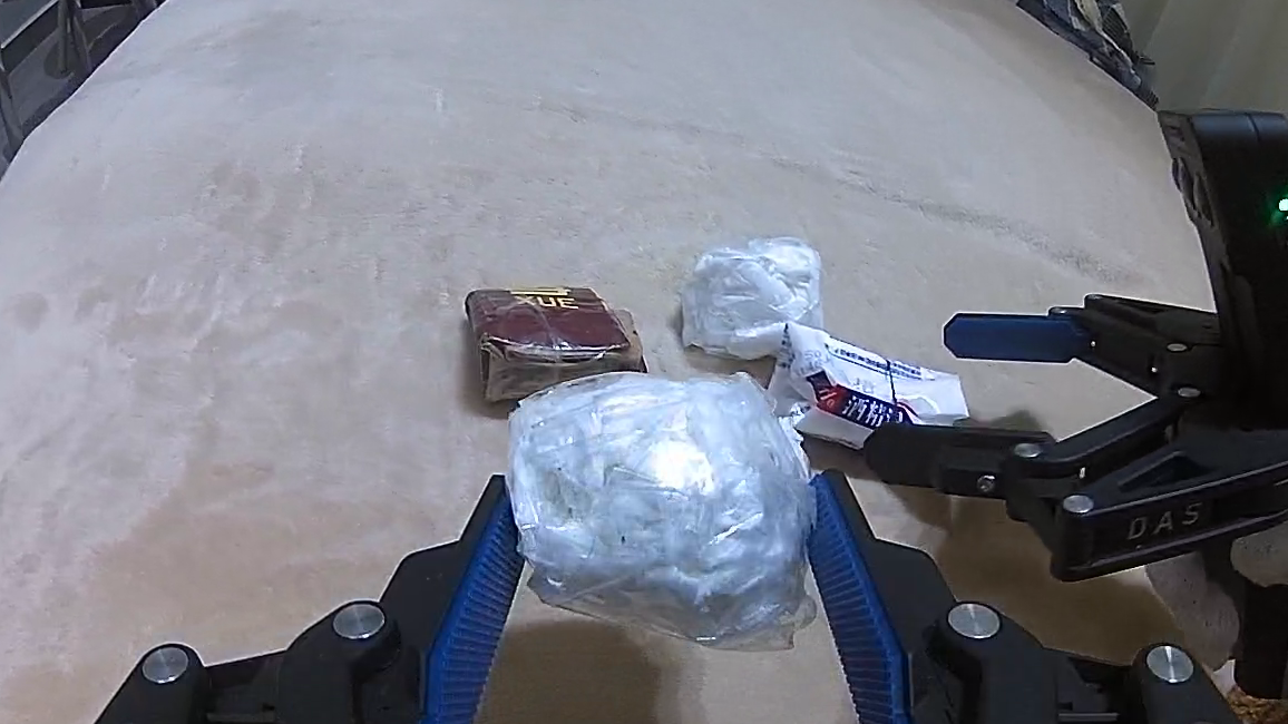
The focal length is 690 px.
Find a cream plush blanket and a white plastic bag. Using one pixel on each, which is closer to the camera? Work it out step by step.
Cream plush blanket: pixel (181, 401), depth ≈ 18.6 cm
White plastic bag: pixel (664, 506), depth ≈ 9.5 cm
Comparison: 9.5 < 18.6
Closer to the camera: white plastic bag
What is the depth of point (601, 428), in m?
0.102
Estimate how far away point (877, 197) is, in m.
0.391
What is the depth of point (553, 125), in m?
0.342
